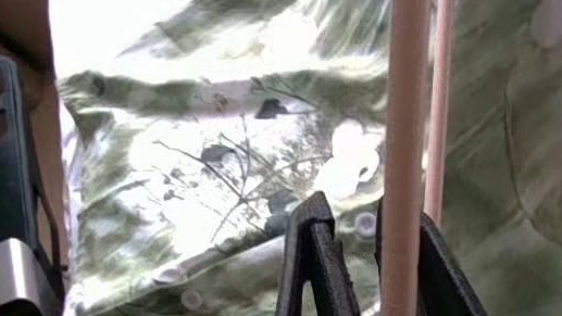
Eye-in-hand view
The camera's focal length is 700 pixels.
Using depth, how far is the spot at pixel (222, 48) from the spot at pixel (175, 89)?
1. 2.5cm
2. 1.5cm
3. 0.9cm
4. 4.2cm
4. 4.2cm
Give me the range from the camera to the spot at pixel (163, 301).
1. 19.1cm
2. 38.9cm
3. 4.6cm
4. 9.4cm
2. 38.9cm
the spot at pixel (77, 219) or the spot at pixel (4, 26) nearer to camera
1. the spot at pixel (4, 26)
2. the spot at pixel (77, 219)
2. the spot at pixel (77, 219)
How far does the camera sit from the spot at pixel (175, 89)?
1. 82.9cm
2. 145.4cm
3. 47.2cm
3. 47.2cm
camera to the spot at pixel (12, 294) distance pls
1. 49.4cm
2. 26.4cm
1. 49.4cm
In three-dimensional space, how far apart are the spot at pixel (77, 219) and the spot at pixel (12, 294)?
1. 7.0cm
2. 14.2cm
1. 7.0cm
